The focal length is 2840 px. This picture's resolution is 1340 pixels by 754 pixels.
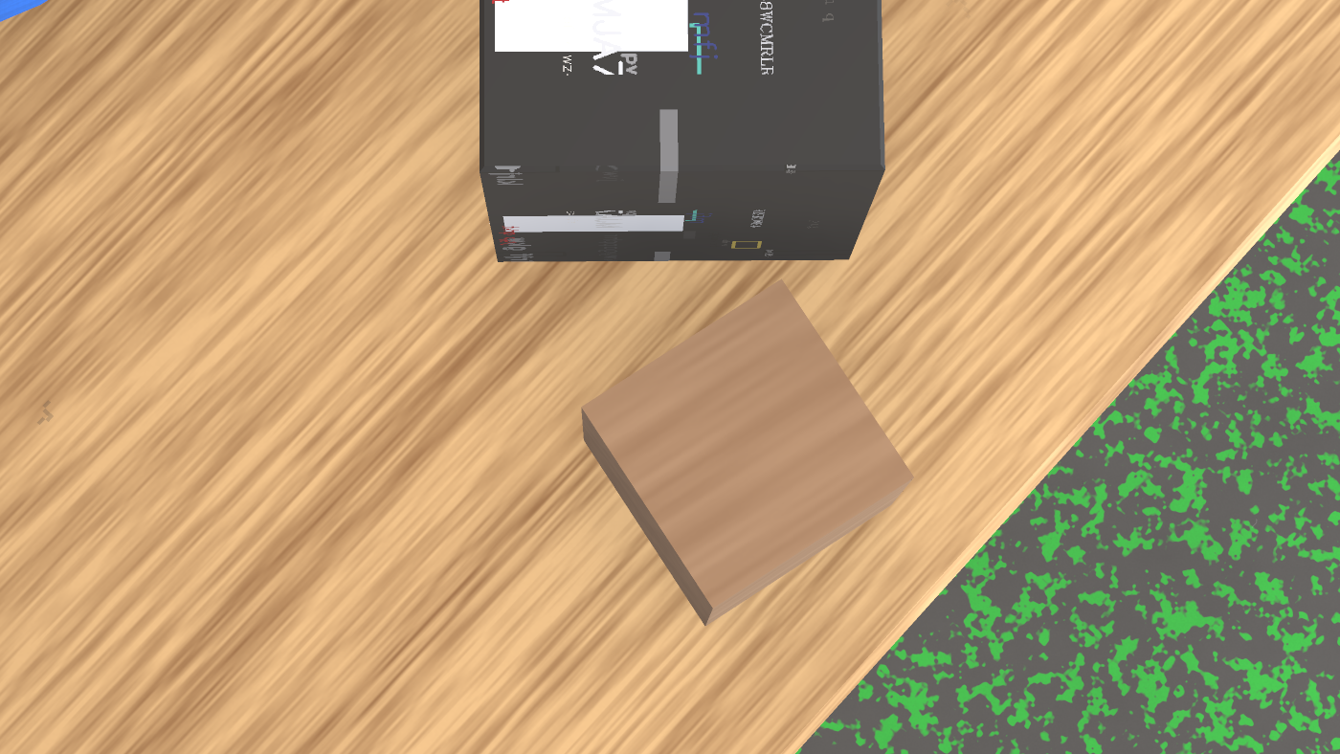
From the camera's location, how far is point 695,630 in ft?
1.707

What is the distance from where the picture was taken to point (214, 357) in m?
0.527

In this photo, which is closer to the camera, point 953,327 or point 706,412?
point 706,412

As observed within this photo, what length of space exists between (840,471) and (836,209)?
0.148 feet

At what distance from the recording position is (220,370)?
52.6cm

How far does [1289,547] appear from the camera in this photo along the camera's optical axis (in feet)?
3.808

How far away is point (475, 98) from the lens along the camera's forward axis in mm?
536

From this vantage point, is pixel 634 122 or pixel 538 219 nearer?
pixel 634 122

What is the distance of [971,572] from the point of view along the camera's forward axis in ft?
3.795

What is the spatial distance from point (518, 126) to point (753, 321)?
5.7 centimetres

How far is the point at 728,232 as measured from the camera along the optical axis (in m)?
0.506

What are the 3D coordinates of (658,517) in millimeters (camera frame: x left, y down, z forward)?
(2, 24, 482)

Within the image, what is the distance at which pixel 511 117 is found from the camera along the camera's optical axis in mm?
459

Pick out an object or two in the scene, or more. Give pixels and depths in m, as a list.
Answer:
- block (744, 452): 0.484 m

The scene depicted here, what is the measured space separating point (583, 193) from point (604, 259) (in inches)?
2.16

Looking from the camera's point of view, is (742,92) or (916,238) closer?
(742,92)

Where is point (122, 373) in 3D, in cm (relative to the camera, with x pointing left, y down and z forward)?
(10.1, -0.1, 52.6)

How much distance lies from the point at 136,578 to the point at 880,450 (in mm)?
140
